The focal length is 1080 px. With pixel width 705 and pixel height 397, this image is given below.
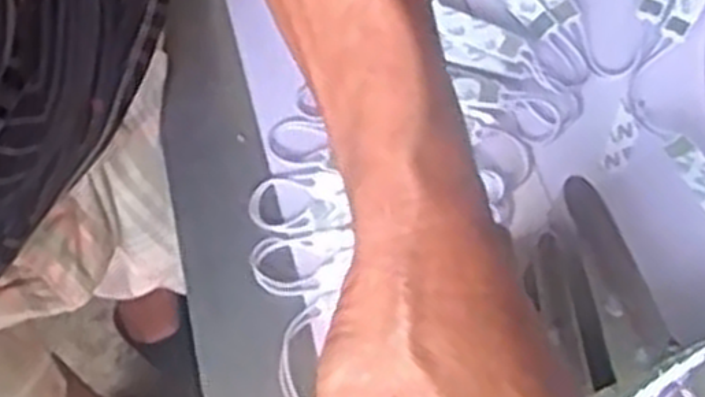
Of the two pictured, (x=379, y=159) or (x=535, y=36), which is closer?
(x=379, y=159)

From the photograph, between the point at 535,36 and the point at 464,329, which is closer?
the point at 464,329

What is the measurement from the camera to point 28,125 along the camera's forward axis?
348 millimetres

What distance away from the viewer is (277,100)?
19.74 inches

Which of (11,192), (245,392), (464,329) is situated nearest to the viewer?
(464,329)

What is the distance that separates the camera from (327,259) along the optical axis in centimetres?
47.6

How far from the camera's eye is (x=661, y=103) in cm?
48.7

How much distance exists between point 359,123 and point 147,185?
25.0cm

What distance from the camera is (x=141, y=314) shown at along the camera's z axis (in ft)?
3.733

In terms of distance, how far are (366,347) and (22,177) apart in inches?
5.37

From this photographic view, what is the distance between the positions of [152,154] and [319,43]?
0.224 meters

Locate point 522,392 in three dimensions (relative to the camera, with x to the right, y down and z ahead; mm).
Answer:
(46, 53, 296)

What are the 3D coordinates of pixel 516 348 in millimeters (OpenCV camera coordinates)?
(45, 41, 299)

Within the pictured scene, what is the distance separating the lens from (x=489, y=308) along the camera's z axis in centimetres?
29.6

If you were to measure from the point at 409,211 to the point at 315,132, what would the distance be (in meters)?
0.206

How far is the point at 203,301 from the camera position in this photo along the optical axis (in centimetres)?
48.4

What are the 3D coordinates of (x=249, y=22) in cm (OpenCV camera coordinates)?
(-4.9, -8.3, 51.3)

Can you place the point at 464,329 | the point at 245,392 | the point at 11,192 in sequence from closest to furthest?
the point at 464,329 → the point at 11,192 → the point at 245,392

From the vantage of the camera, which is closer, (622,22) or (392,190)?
(392,190)

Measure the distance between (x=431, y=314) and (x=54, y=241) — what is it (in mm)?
273

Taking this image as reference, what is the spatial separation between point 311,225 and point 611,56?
157 millimetres

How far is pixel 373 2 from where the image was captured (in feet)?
0.978

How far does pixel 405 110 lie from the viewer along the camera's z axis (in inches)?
11.60
